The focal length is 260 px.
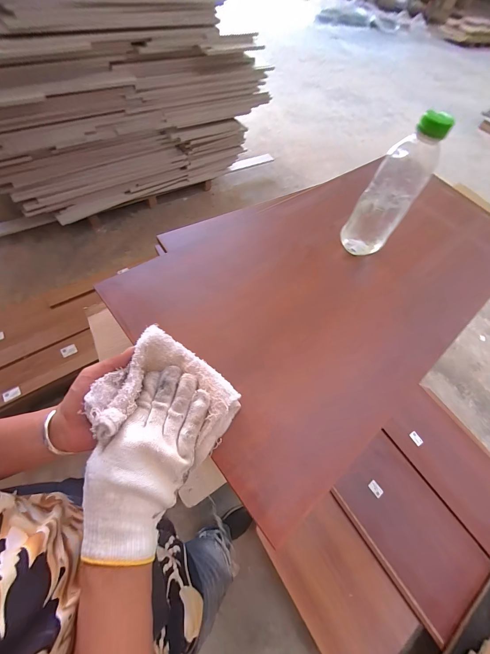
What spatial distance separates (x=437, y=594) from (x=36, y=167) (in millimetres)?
2544

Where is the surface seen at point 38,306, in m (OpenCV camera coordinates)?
(-1.065, -0.104, 1.357)

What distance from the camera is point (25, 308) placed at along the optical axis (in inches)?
54.27

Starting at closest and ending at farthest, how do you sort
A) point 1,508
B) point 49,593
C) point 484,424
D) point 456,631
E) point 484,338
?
point 49,593 → point 1,508 → point 456,631 → point 484,424 → point 484,338

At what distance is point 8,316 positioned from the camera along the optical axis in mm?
1393

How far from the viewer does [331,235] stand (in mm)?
524

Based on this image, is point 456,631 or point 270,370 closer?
point 270,370

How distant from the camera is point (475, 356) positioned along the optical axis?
1678mm

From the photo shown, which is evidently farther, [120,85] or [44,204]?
[44,204]

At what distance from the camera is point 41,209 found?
4.876 ft

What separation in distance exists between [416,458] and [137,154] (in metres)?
2.207

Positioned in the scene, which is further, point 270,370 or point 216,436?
point 270,370

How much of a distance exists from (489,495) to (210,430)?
1.539 m

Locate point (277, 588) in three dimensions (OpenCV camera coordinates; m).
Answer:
(0.128, 1.017, 1.022)

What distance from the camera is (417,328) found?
1.467 feet

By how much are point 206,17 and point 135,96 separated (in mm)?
516

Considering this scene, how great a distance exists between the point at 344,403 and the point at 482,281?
415 mm

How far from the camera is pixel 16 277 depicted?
59.42 inches

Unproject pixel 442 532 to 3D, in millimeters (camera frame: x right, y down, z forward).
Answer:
(825, 858, 1100)

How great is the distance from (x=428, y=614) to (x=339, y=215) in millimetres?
1403

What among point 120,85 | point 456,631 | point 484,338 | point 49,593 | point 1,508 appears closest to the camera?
point 49,593

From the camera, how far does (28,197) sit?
143.1 centimetres

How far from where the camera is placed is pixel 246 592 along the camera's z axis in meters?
1.020
